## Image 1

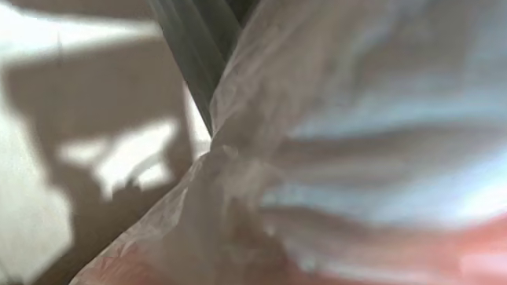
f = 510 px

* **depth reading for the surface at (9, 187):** 0.394 m
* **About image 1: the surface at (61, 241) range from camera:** 0.457 m
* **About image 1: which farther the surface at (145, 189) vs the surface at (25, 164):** The surface at (145, 189)
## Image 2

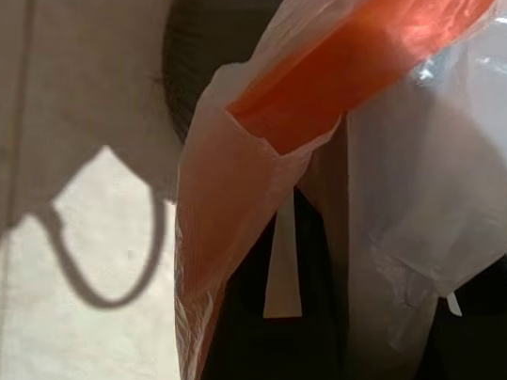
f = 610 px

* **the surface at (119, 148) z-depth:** 0.385 m
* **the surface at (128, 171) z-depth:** 0.389 m
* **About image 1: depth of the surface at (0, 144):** 0.367 m
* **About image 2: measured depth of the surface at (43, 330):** 0.400 m
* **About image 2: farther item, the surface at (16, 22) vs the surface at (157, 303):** The surface at (157, 303)
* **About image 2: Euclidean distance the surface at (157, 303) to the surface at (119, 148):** 0.107 m
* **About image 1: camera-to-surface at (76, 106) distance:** 0.379 m
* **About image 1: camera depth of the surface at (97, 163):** 0.421 m
